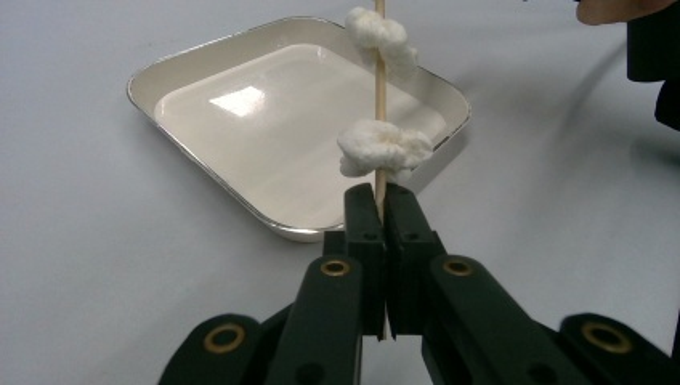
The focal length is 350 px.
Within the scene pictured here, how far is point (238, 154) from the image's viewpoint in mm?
180

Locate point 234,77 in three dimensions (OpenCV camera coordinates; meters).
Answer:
(-0.068, -0.074, 0.223)

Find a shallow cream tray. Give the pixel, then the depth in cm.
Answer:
(199, 66), 21.2 cm

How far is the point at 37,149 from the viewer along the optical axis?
0.168 meters

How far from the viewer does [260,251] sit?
14.7 cm

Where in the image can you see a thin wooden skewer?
[380,82]

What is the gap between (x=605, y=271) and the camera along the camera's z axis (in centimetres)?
16.0

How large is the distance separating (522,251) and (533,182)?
2.02 inches

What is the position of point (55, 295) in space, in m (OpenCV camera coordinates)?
(-0.103, 0.037, 0.125)

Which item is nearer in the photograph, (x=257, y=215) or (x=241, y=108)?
(x=257, y=215)

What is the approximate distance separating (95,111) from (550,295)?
24.6 cm

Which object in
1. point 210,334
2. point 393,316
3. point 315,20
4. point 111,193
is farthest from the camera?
point 315,20

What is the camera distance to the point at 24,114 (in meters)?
0.182

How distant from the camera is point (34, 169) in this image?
0.160 m

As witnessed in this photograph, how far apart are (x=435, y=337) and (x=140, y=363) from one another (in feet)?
0.328

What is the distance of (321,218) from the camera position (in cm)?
15.9

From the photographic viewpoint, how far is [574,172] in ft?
0.670

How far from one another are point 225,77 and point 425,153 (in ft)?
0.555
